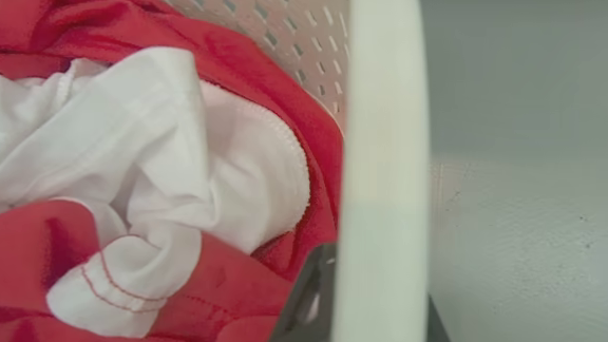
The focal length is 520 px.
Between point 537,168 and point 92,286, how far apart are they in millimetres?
162

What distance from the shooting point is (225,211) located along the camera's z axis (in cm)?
14.6

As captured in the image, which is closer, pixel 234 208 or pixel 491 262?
pixel 234 208

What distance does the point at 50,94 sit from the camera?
17.5 centimetres

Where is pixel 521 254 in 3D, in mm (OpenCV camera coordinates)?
(86, 32, 195)

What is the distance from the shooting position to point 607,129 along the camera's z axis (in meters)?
0.195

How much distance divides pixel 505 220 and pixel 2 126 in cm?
17.4

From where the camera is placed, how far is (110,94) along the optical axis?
0.156 metres

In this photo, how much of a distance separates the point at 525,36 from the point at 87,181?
17.1cm

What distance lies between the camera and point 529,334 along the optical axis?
188 mm

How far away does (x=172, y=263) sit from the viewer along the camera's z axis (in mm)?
136

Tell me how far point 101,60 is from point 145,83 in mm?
48

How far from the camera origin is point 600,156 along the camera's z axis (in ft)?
0.634

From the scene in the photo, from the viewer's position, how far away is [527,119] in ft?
0.673

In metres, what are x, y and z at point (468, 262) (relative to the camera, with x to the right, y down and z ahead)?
(0.066, 0.036, 0.201)

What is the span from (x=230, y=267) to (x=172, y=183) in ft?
0.091

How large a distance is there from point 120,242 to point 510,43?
16.6 centimetres

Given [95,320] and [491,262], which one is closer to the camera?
[95,320]

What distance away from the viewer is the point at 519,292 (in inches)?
7.56

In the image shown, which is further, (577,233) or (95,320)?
(577,233)

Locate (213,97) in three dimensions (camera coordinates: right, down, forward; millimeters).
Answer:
(-26, -21, 165)
